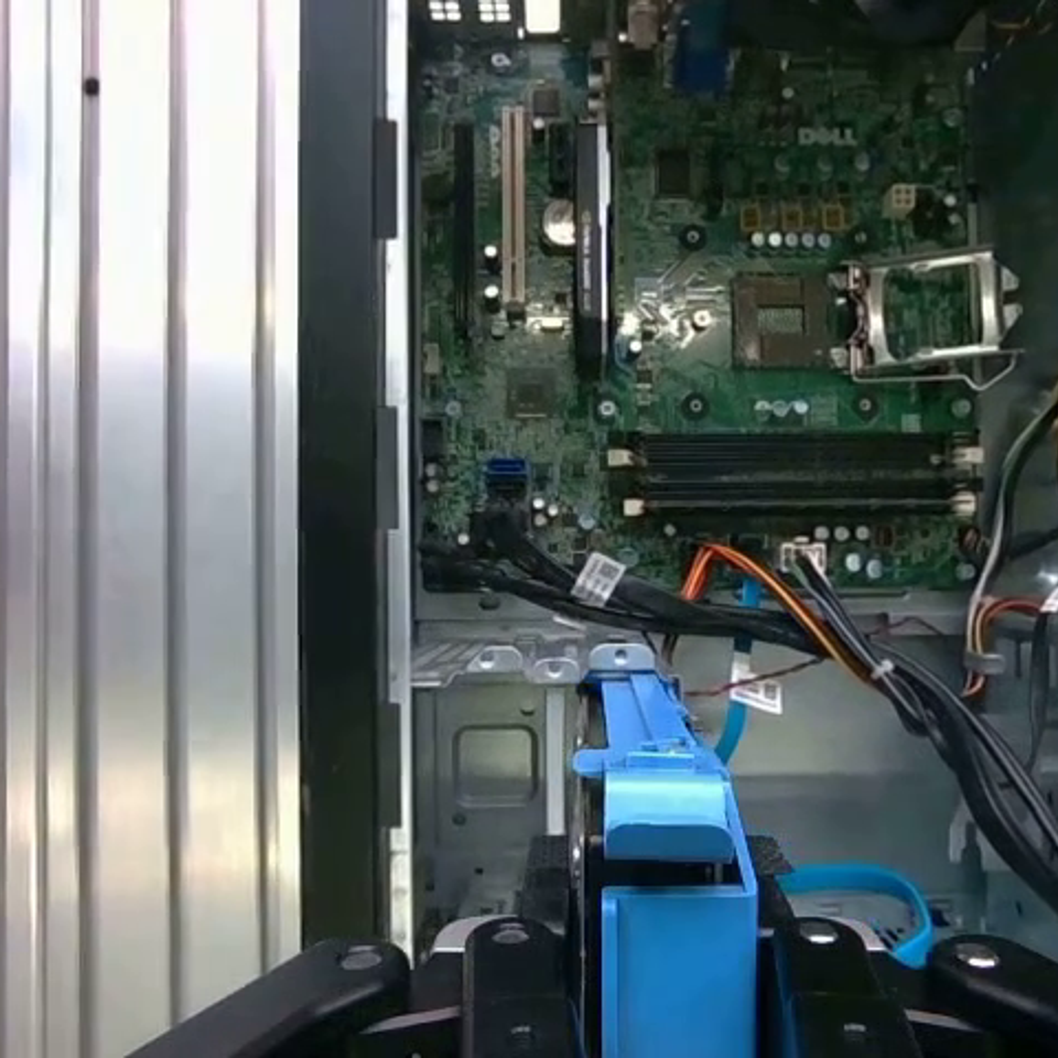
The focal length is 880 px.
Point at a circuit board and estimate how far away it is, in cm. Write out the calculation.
Pixel: (796, 170)
Edge pixels: (691, 545), (698, 93)
Apparent size = √((698 − 691)² + (545 − 93)²) = 452 px
Physical size ≈ 20.2 cm
Depth = focal length × physical size / apparent size = 880 × 20.2 / 452 = 39.3 cm
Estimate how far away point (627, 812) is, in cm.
12.2
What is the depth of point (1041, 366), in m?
0.371
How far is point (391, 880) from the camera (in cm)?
22.2
